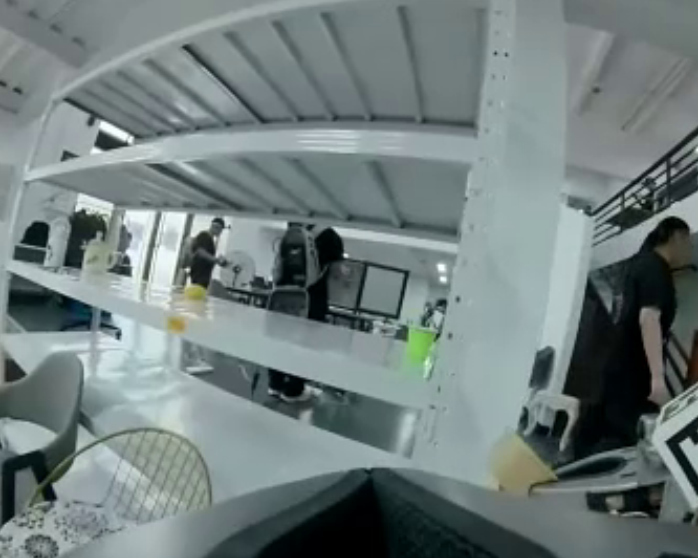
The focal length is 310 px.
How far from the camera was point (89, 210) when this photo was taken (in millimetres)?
4024

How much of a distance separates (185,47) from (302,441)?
143.1 centimetres

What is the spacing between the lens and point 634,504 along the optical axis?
0.530 ft

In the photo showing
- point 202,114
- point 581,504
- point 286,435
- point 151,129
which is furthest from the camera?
point 151,129

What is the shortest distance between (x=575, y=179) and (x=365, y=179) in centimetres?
621.5

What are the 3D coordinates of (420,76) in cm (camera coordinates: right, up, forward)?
(22.4, 66.4, 94.5)

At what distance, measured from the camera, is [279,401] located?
7.609 ft

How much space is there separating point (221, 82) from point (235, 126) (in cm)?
35.8

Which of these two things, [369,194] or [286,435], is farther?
[286,435]

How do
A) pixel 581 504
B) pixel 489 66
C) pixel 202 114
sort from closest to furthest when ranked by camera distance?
1. pixel 581 504
2. pixel 489 66
3. pixel 202 114

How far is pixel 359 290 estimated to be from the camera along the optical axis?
284.0cm

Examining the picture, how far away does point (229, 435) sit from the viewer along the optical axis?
94.9cm

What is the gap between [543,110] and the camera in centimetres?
91.8

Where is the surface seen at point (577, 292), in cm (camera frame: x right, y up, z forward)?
(210.4, -7.9, 253.6)

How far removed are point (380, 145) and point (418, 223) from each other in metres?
0.58

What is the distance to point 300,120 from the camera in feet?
4.52

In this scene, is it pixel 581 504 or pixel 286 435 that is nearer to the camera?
pixel 581 504

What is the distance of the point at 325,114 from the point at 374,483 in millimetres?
1421

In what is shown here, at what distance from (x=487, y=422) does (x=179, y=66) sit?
5.359ft

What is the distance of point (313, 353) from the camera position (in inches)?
22.65

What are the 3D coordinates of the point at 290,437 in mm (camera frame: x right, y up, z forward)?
(-216, -566, 1041)

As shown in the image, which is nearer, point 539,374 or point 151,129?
point 151,129

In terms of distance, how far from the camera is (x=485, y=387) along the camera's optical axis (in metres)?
0.87
